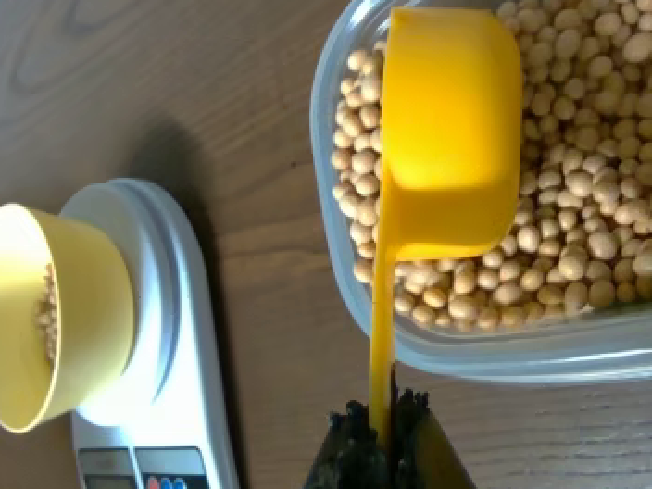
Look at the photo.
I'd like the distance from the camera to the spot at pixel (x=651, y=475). 184 mm
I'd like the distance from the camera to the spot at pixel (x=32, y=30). 528 mm
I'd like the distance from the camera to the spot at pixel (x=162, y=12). 387 mm
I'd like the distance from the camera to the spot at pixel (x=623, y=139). 150 mm
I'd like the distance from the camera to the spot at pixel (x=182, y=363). 322 mm
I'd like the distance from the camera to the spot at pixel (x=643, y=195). 147 mm
